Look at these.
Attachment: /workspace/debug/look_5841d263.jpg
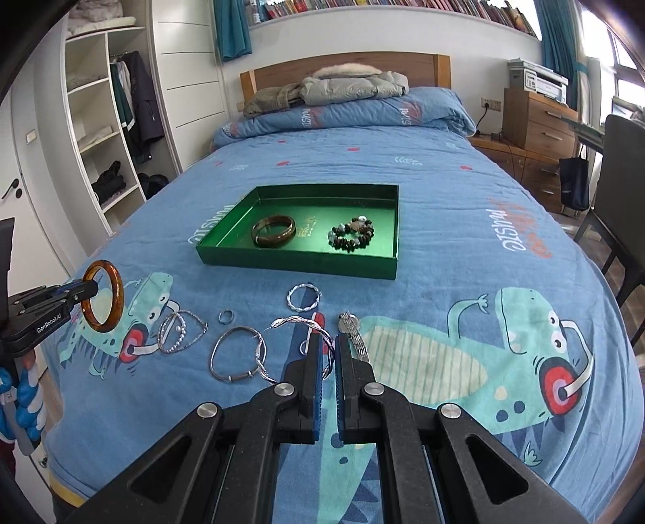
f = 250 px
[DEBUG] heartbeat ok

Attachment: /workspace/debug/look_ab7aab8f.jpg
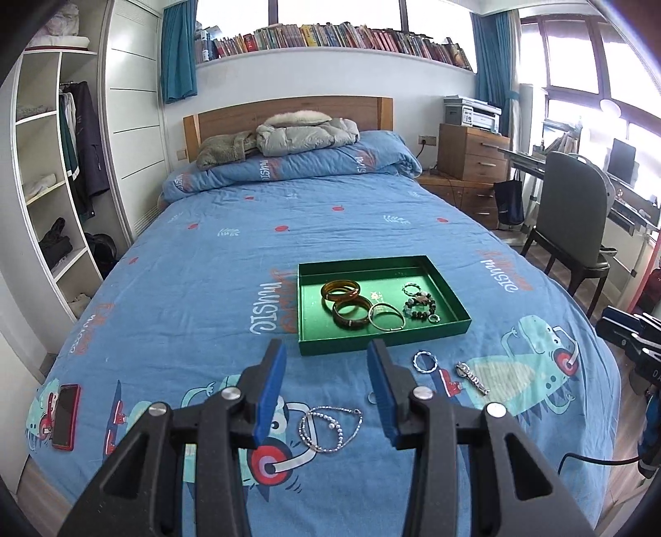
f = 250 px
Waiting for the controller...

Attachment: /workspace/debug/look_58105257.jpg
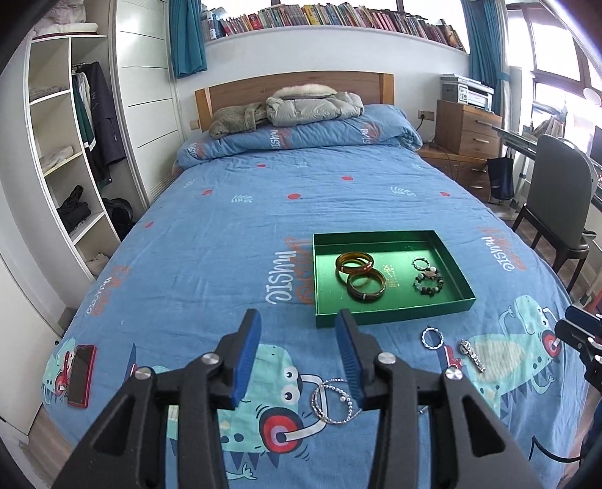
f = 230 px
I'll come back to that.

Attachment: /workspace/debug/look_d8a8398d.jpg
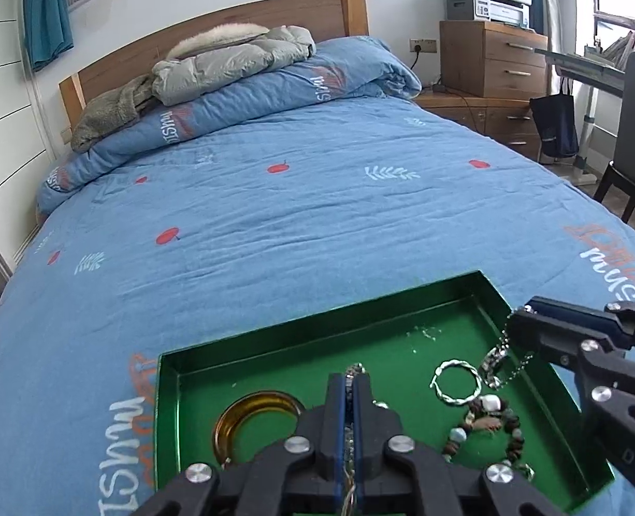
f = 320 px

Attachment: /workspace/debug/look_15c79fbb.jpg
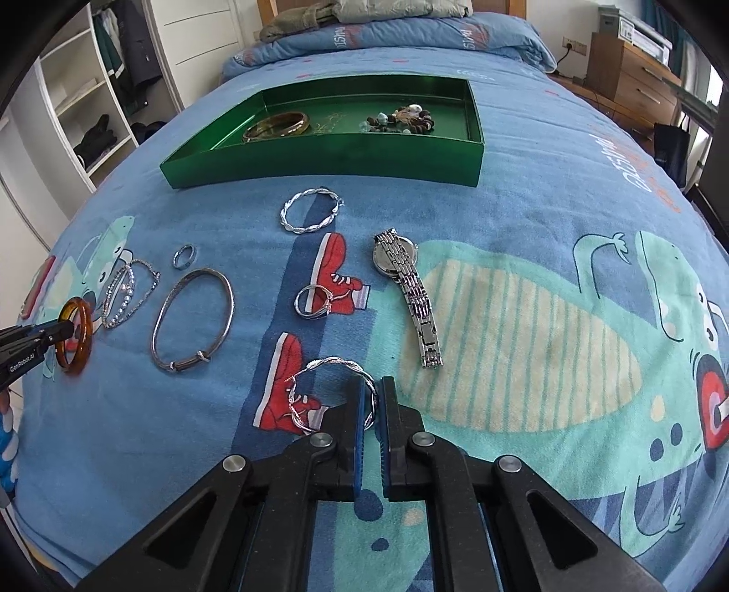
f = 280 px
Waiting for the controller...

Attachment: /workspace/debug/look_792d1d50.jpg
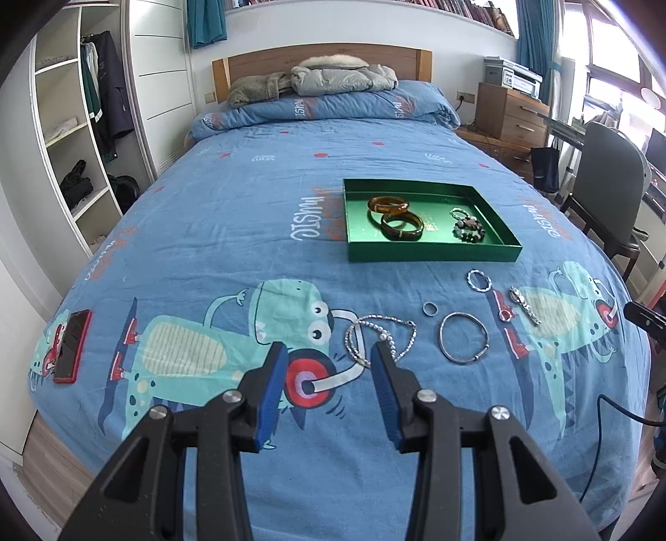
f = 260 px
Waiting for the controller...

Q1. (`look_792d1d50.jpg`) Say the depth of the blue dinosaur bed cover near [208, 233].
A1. About 44.6 centimeters from the camera.

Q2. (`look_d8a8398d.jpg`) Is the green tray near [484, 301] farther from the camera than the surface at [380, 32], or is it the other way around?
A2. The surface at [380, 32] is the more distant one.

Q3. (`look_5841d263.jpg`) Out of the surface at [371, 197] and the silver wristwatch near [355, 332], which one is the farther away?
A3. The farther one is the surface at [371, 197].

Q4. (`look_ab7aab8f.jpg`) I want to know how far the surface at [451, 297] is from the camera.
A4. Roughly 45.6 centimeters from the viewpoint.

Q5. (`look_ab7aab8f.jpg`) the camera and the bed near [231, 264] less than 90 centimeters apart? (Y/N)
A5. Y.

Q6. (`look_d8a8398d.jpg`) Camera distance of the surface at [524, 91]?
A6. Close to 129.2 centimeters.

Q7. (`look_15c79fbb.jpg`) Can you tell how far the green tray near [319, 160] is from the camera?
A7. Roughly 18.0 centimeters.

